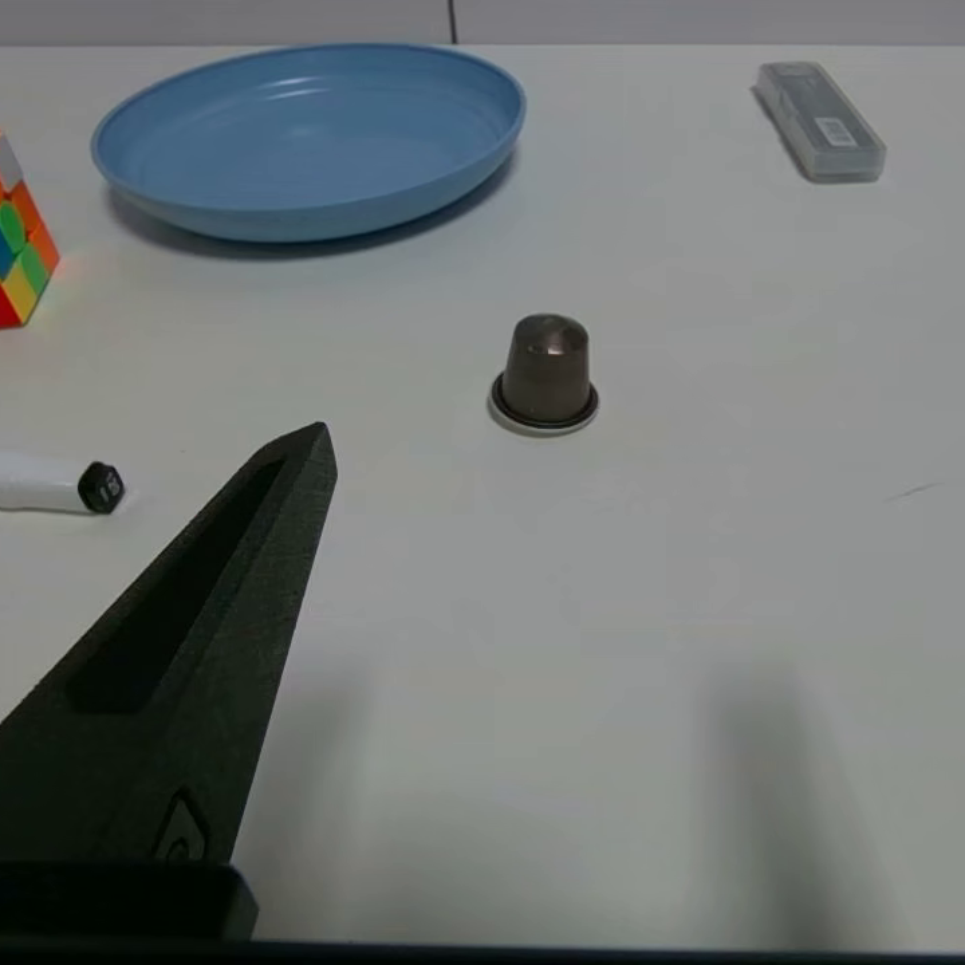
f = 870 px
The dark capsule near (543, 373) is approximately 2.8 centimetres in width.
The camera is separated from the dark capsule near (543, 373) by 27.1 centimetres.
